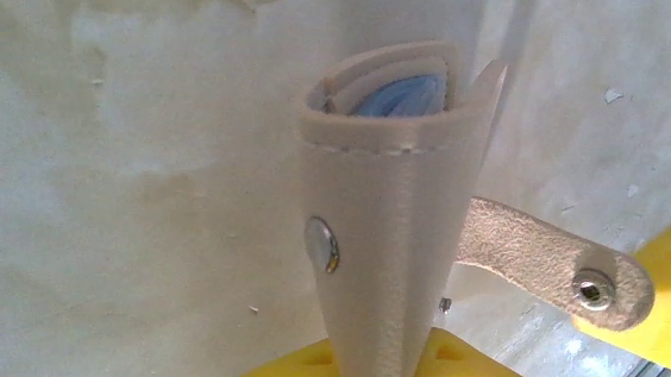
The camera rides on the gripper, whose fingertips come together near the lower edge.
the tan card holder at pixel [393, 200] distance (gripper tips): 5.2 centimeters
